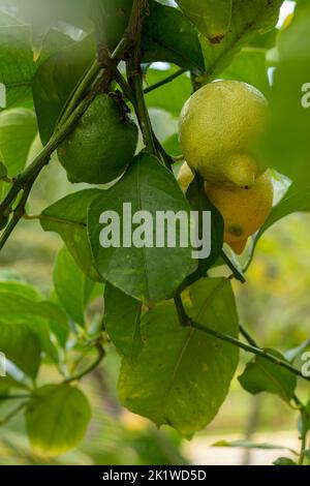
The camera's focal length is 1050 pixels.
- deeper of the ripe lemon at (223, 131) and the green leaf at (183, 360): The green leaf.
- the spot at (95, 171) camera distance: 75.0 centimeters.
- range the green leaf at (183, 360) to the ripe lemon at (223, 131): 24.0 centimeters.
- shallower of the spot at (29, 133) and the spot at (200, 107): The spot at (200, 107).
- the spot at (138, 179) distance from viewpoint: 71.8 centimeters.
- 3D dist the spot at (138, 179) to the spot at (29, 133): 23.4 centimeters.
